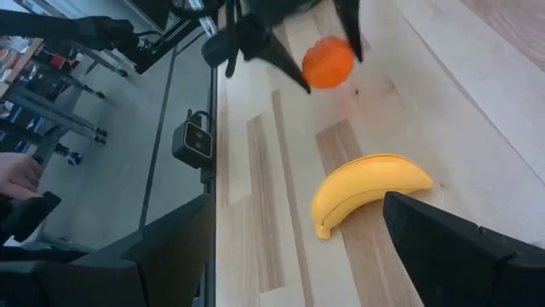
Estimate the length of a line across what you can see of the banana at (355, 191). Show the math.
True size ≈ 8.6 cm
Edges: (312, 213), (414, 163)
Apparent size = sqrt((414 - 312)^2 + (213 - 163)^2) = 114 px
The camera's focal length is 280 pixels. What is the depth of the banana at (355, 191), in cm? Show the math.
Distance from the camera = focal length * true size / apparent size = 280 * 8.6 / 114 = 21.1 cm
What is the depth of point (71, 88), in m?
3.507
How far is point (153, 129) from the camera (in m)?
2.620
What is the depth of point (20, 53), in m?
2.926
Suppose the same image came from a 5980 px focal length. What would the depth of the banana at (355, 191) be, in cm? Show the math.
Distance from the camera = focal length * true size / apparent size = 5980 * 8.6 / 114 = 451.1 cm
